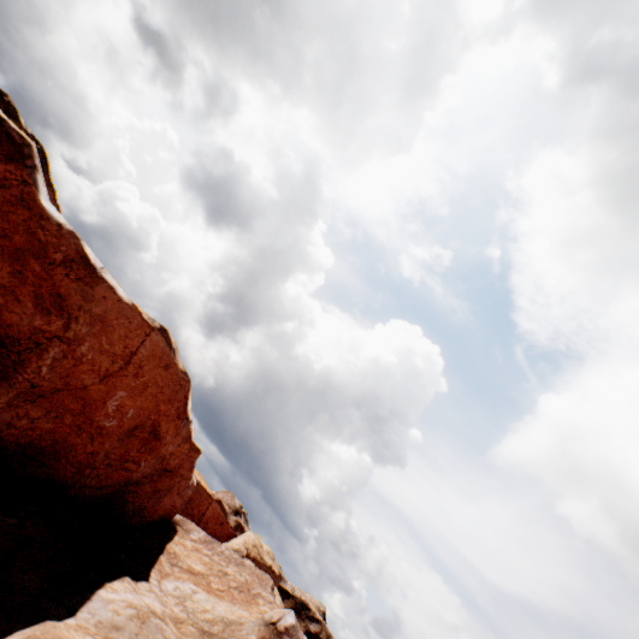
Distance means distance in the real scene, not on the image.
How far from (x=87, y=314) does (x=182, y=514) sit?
33198 millimetres

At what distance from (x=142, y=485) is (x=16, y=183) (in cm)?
2068

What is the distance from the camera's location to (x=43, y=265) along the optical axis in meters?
13.1

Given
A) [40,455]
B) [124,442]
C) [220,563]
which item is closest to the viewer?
[40,455]

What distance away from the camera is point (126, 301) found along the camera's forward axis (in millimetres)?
15439

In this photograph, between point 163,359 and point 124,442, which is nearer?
point 163,359

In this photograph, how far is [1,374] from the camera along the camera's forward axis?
14.2 metres

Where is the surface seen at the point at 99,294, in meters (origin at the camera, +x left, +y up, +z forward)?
(8.30, 0.99, 14.17)

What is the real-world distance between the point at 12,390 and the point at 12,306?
11.4 feet

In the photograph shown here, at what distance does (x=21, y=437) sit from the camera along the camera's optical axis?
1641cm

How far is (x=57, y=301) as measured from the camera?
44.8 feet

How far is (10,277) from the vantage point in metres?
12.9

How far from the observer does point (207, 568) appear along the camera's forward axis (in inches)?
1052

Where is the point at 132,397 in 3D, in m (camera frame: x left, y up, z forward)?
(8.88, -3.63, 18.26)

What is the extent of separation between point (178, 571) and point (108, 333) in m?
17.7

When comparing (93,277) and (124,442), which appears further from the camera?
(124,442)

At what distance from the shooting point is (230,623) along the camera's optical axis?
811 inches

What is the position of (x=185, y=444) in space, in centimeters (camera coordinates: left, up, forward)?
(877, -803, 2537)

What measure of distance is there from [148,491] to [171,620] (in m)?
9.57

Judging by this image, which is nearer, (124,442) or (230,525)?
(124,442)

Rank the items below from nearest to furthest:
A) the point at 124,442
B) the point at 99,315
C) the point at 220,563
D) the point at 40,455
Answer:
the point at 99,315 → the point at 40,455 → the point at 124,442 → the point at 220,563

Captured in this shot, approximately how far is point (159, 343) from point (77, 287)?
492cm

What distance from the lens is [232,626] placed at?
20458mm
